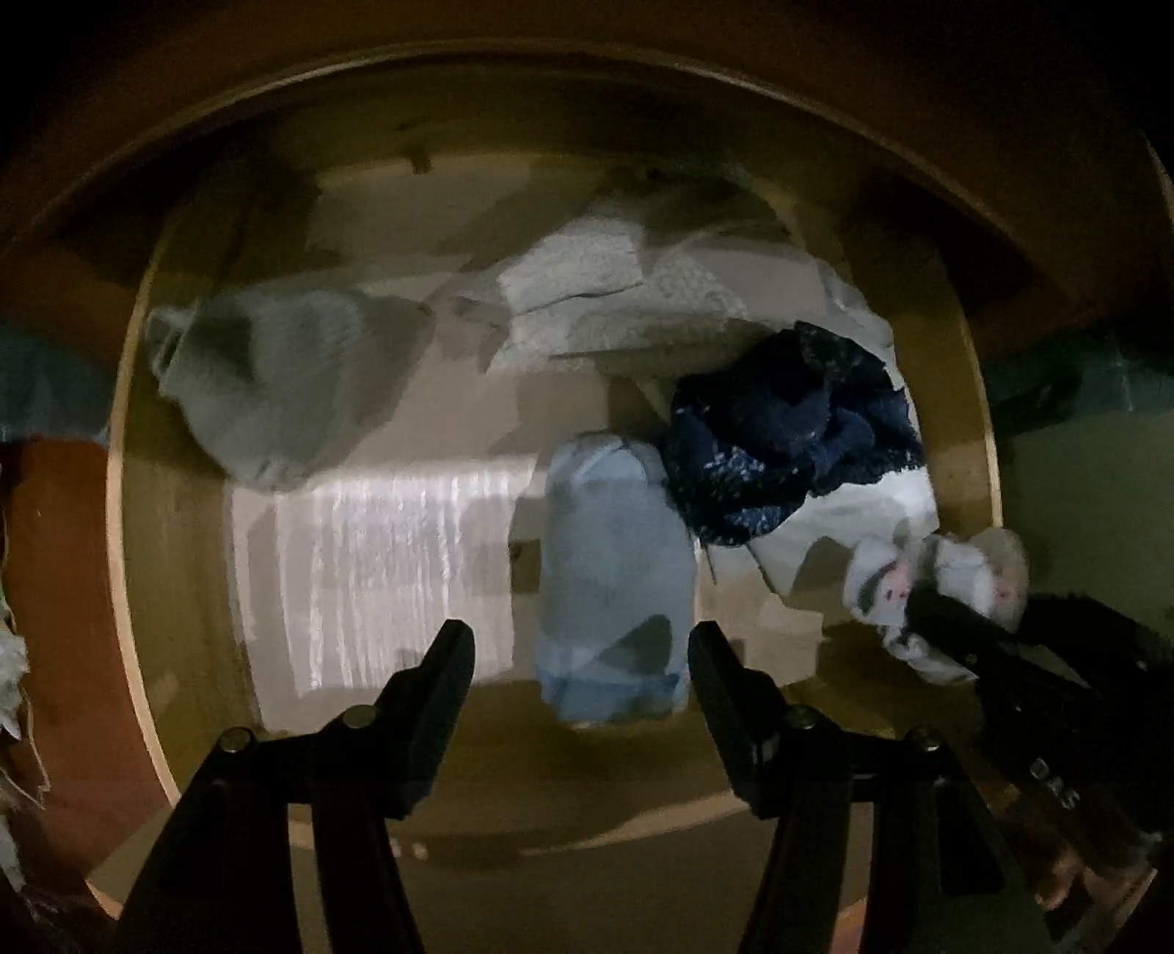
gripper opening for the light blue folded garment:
5.2 centimeters
